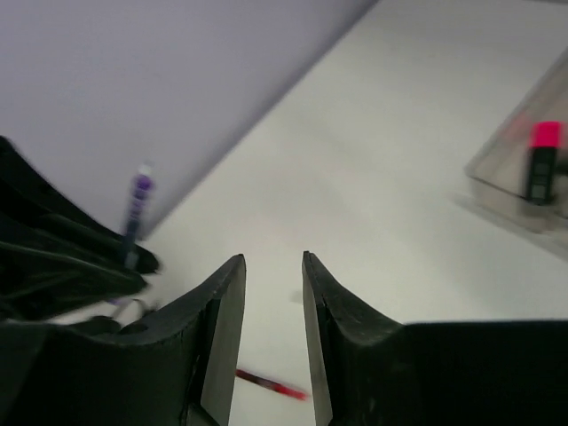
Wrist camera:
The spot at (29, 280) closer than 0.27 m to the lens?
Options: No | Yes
Yes
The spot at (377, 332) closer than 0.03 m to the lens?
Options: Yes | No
No
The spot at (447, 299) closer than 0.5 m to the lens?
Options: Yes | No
Yes
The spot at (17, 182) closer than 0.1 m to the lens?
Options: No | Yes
No
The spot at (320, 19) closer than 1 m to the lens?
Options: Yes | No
Yes
